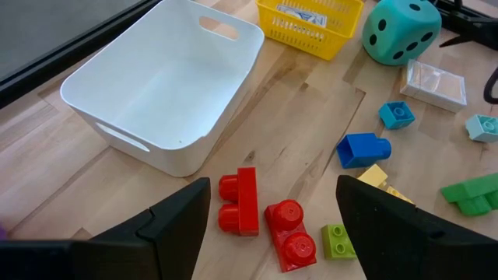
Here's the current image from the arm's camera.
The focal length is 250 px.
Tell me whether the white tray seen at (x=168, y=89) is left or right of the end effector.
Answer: Confirmed: left.
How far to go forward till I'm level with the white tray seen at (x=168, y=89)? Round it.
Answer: It's 0.25 metres.
